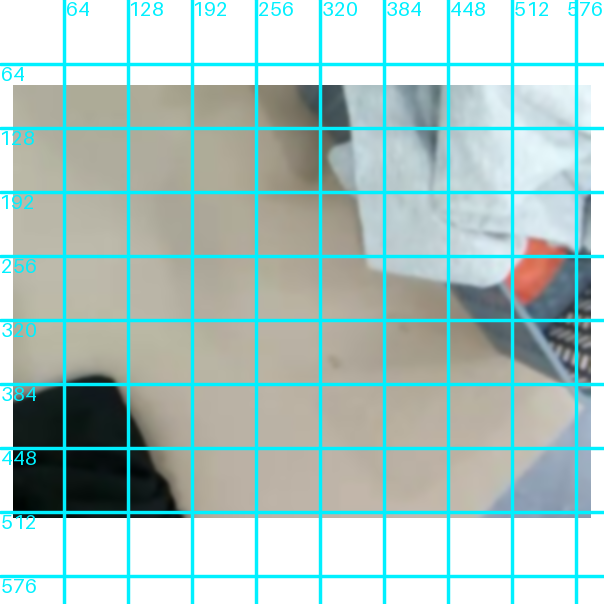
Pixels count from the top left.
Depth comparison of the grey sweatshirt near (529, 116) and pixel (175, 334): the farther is pixel (175, 334).
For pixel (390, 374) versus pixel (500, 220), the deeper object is pixel (390, 374).
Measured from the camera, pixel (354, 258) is five hundred fourteen millimetres away.
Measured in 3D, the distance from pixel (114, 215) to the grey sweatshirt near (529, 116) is two hundred ninety-three millimetres.
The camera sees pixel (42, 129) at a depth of four hundred sixty-four millimetres.
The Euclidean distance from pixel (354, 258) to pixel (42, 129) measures two hundred fifty-one millimetres.
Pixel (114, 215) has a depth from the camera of four hundred seventy-nine millimetres.
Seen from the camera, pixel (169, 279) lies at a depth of four hundred ninety millimetres.
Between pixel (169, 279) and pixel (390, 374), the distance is one hundred eighty-three millimetres.
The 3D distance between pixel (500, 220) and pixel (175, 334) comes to two hundred forty-five millimetres.
